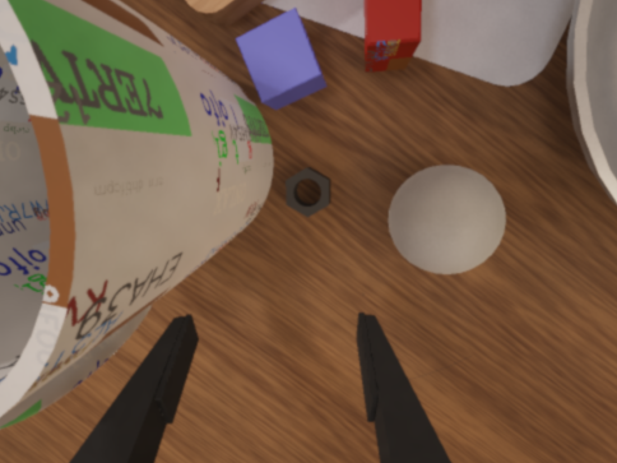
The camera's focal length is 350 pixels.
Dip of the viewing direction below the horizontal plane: 75°
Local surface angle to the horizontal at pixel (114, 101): 90°
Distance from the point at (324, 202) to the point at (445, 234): 5.5 cm
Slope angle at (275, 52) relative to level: 0°
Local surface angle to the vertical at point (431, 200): 52°
